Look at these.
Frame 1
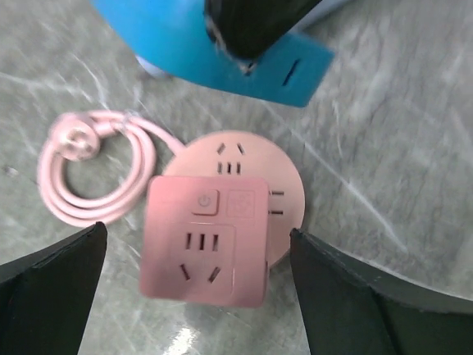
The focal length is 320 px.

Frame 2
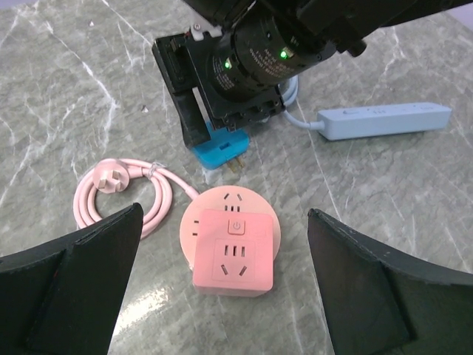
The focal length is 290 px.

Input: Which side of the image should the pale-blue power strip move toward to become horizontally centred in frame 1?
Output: right
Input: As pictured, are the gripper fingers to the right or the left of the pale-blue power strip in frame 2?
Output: left
